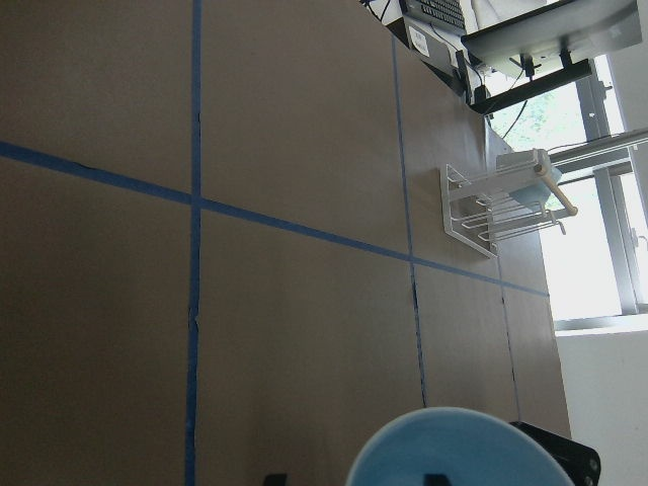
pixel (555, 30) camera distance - 1018 mm
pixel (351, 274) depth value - 588 mm
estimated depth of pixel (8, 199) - 301 mm
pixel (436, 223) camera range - 820 mm
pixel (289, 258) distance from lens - 502 mm
